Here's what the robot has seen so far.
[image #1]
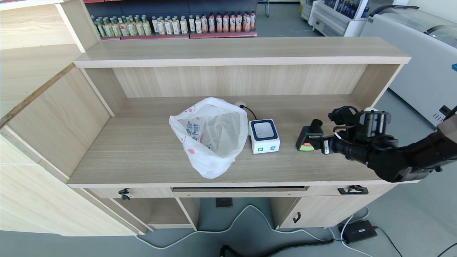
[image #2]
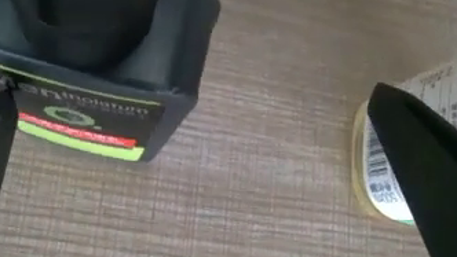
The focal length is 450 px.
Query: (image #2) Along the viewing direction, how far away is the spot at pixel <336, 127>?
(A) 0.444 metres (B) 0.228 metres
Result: B
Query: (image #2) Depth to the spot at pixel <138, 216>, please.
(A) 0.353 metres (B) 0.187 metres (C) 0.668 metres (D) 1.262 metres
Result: B
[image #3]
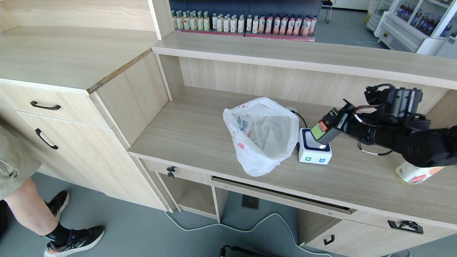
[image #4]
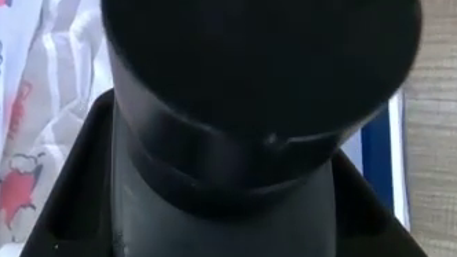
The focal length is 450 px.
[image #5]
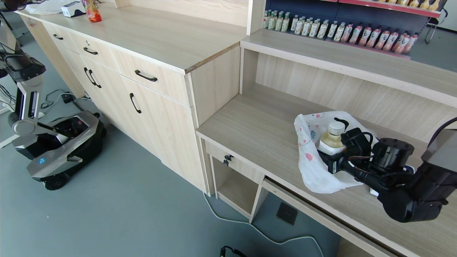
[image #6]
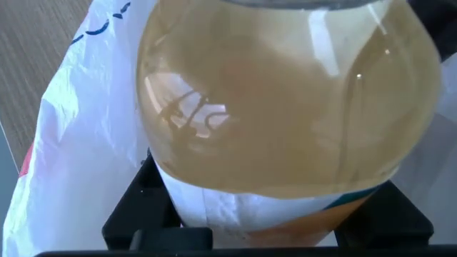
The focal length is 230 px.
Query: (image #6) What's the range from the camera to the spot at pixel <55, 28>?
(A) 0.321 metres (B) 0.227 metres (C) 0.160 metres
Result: B
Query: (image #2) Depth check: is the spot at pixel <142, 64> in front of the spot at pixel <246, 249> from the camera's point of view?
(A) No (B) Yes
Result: B
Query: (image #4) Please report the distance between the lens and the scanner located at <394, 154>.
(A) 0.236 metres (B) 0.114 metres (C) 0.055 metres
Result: A
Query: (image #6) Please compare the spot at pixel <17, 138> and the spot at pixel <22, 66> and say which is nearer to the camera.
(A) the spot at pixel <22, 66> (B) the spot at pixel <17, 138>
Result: B
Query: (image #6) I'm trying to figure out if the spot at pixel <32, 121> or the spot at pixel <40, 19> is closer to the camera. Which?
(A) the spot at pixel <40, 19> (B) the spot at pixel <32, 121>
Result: B
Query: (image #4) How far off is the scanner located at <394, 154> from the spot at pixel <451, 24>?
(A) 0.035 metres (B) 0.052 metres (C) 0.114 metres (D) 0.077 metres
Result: D
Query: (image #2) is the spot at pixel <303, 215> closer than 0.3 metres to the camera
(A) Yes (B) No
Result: A
